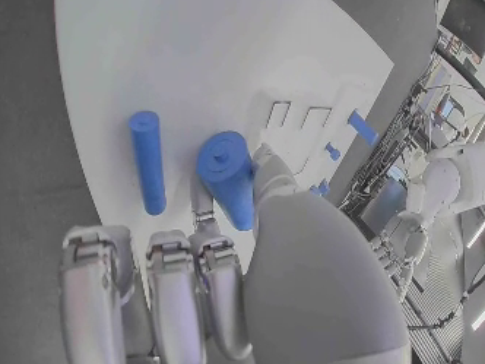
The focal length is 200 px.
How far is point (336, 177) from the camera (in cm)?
44.9
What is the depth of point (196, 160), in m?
0.125
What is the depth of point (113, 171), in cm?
8.7
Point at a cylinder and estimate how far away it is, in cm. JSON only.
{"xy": [143, 124], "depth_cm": 7.7}
